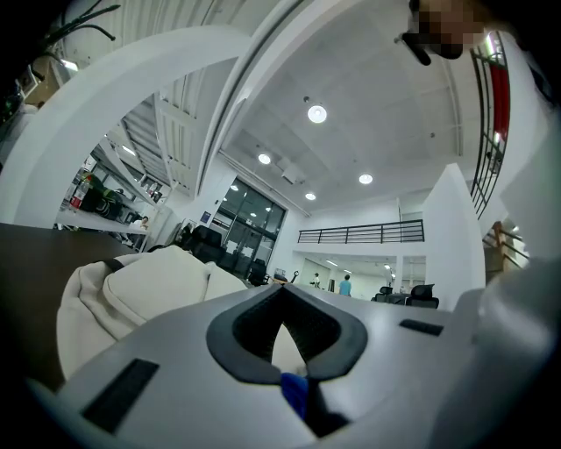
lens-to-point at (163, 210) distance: 3.86 m
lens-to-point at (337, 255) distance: 5.55 m
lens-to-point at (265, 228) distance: 6.88 m
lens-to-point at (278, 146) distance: 5.44 m
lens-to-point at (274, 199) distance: 7.07 m
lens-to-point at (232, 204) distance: 6.00 m
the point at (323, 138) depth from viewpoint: 4.53 m
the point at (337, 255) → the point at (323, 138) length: 4.93 m
